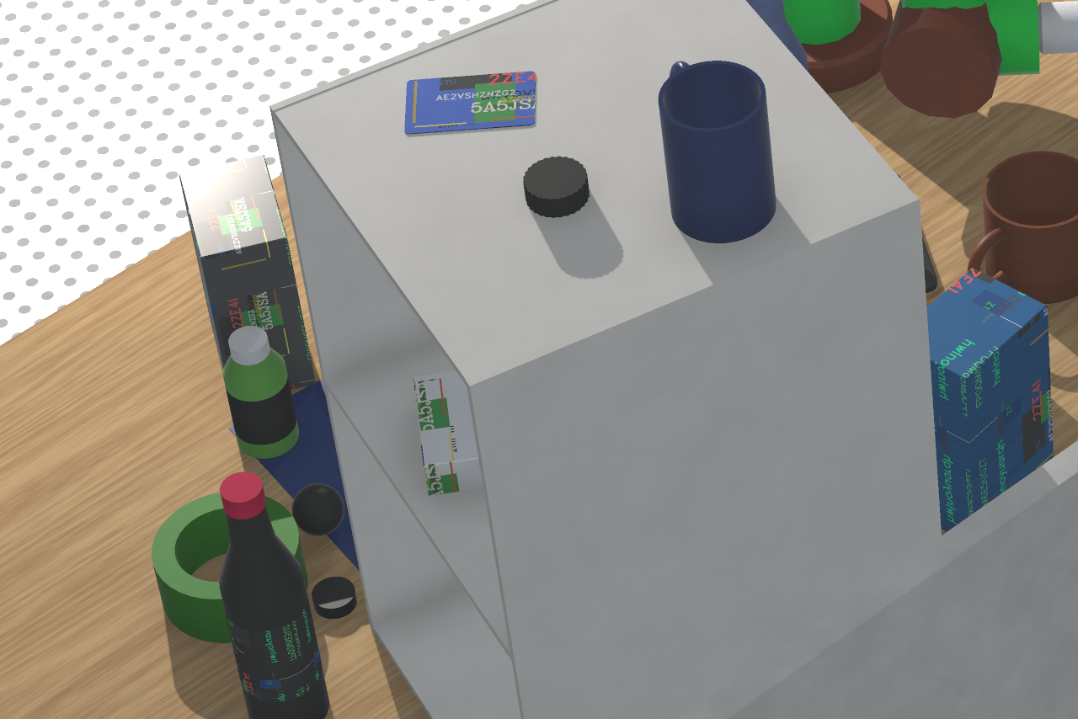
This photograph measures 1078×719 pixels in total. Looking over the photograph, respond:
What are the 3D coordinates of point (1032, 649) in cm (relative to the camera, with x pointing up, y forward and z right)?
(-18.7, 293.7, 31.8)

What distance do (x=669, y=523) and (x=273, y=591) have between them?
36.6cm

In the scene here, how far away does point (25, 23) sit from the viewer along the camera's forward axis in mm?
4931

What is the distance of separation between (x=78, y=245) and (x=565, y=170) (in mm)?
1801

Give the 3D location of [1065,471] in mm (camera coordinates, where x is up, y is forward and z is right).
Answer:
(-70, 2866, 331)

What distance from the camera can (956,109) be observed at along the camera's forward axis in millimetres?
3658

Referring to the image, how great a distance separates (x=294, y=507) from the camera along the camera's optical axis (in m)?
3.440

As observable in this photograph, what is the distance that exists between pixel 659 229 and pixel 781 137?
0.369 feet

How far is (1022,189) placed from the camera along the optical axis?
358.6 centimetres

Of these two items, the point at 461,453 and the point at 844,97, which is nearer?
the point at 461,453

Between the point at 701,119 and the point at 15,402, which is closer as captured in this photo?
the point at 701,119

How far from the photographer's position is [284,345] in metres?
3.542

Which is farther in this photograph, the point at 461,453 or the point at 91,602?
the point at 91,602

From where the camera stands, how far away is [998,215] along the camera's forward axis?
3.516m

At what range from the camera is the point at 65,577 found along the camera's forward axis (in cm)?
345.5

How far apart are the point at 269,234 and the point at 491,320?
2.112 feet

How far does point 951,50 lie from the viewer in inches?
142.31

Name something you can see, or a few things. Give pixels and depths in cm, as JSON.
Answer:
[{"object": "bottle", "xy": [259, 395], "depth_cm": 347.6}]
